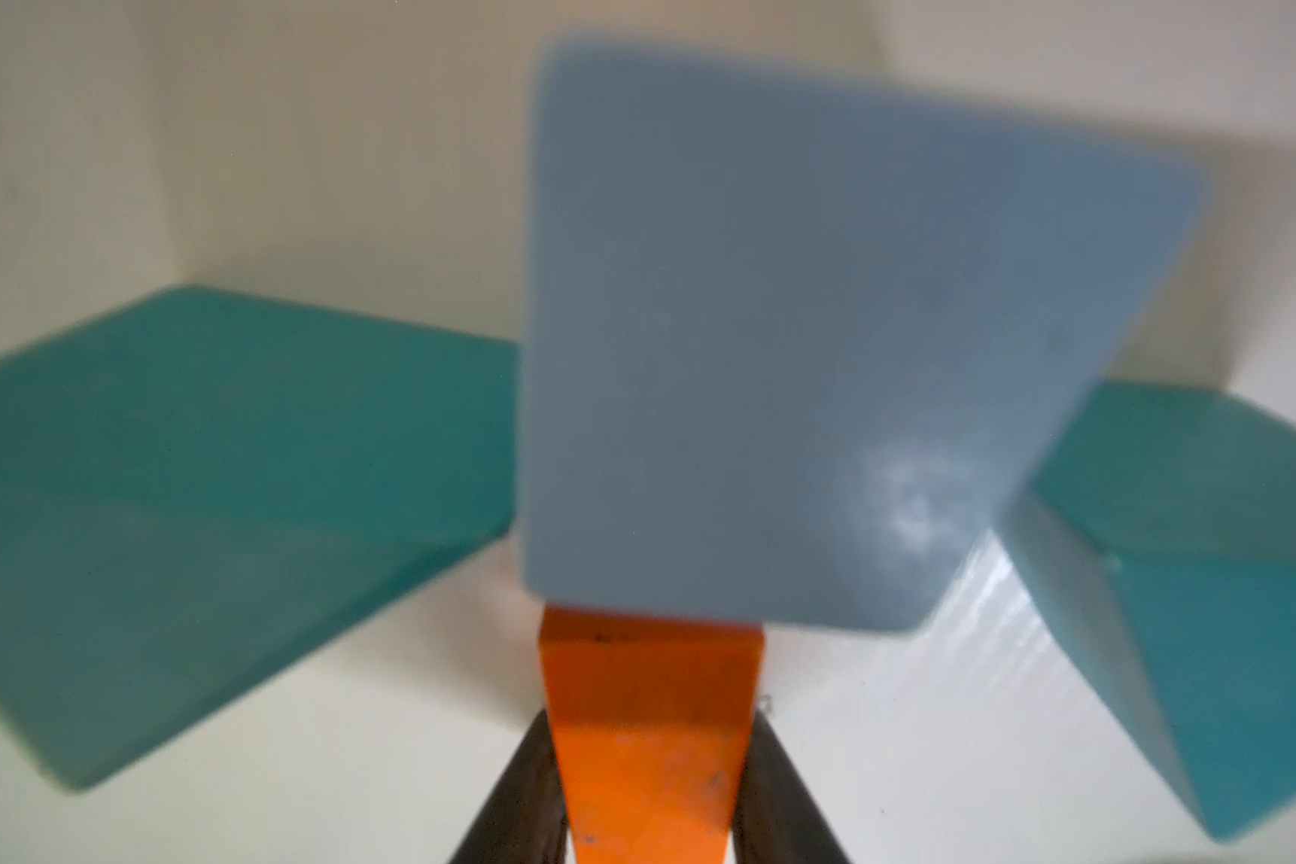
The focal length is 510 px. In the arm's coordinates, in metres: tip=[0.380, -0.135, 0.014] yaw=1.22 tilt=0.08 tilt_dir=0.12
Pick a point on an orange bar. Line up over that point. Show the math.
Orange bar: pixel (634, 810)
Spot straight below the gripper: (651, 734)
Gap right in the picture ≈ -0.004 m
Gap up in the picture ≈ 0.004 m
Picture right, in the arm's axes = (cos(yaw), sin(yaw)) = (cos(1.22), sin(1.22)) = (0.344, 0.939)
Picture up, in the arm's axes = (-sin(yaw), cos(yaw)) = (-0.939, 0.344)
Move = gap right · picture right + gap up · picture up = -0.004 · (0.344, 0.939) + 0.004 · (-0.939, 0.344) = (-0.005, -0.002) m
Target = tip + move = (0.380, -0.135) + (-0.005, -0.002) = (0.375, -0.137) m
Length of the move = √((-0.005)² + (-0.002)²) = 0.005 m
Already lined up (within 0.02 m)? 0.005 < 0.02, so yes
